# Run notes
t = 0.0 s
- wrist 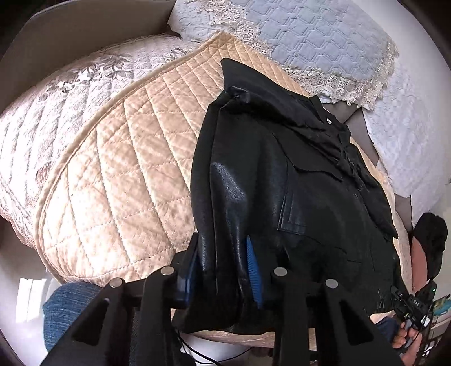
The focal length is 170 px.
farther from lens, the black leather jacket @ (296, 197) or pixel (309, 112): Pixel (309, 112).
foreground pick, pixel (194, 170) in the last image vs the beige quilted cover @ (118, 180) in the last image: The beige quilted cover @ (118, 180) in the last image.
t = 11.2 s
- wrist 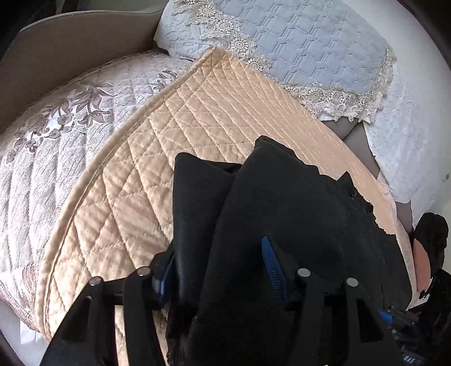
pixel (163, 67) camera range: 0.251 metres.
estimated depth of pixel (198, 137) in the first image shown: 0.140 metres.
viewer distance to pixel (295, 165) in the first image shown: 0.190 metres.
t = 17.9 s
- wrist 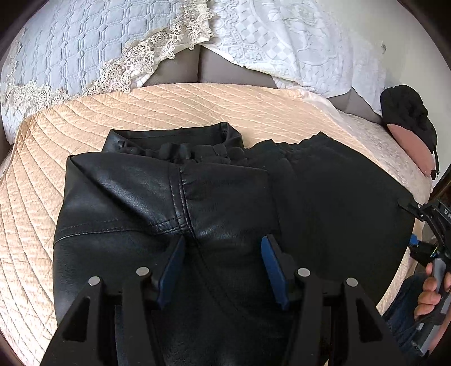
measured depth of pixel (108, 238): 0.091 metres.
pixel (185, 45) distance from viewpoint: 0.304 metres.
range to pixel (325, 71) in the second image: 0.309 metres.
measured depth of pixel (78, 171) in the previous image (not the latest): 0.096 metres.
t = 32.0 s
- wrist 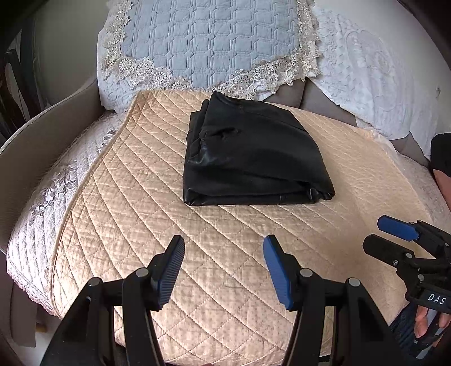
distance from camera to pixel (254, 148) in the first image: 0.155 metres.
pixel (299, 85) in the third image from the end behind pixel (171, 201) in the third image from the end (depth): 0.237 metres.
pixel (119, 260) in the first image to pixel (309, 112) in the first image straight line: 0.366 metres.
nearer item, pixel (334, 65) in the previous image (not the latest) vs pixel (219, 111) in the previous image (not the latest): Pixel (219, 111) in the previous image (not the latest).
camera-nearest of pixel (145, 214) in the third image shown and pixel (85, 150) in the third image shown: Pixel (145, 214) in the third image shown.
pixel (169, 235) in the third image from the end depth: 0.104 metres.
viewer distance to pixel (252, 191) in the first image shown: 0.126 metres.
